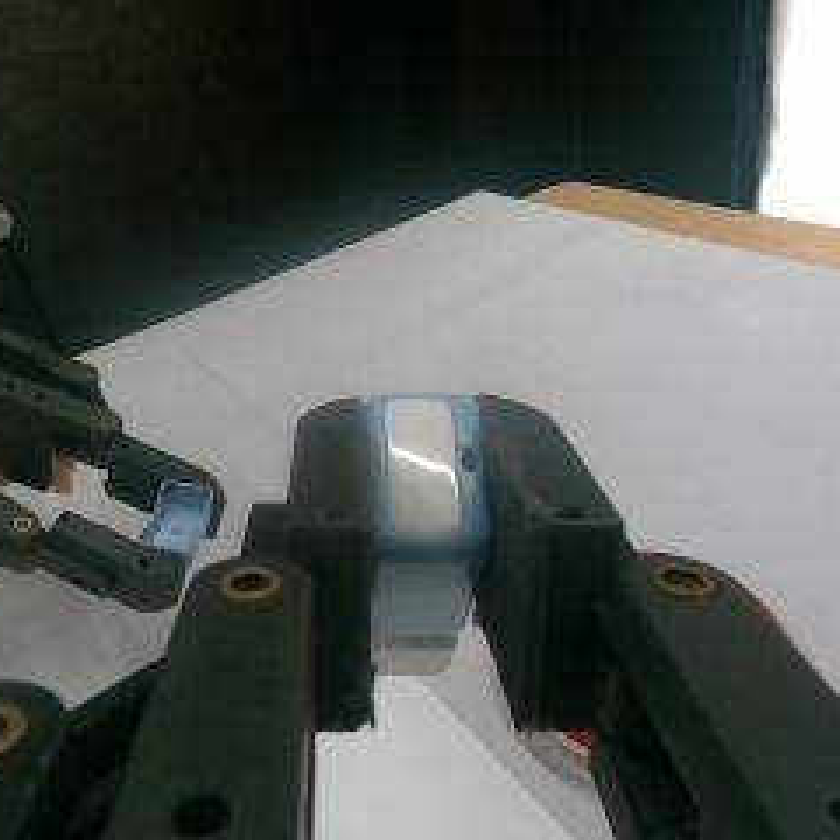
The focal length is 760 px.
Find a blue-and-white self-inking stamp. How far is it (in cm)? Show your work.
Location: (421, 425)
Edge pixels: (424, 396), (433, 669)
Span in pixels = √((433 - 424)² + (669 - 396)²) = 273 px
True span ≈ 3.6 cm
Distance from the camera = focal length × true span / span in pixels = 760 × 3.6 / 273 = 10.0 cm
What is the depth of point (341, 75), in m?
1.22
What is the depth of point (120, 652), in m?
0.28
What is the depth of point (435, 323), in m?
0.45
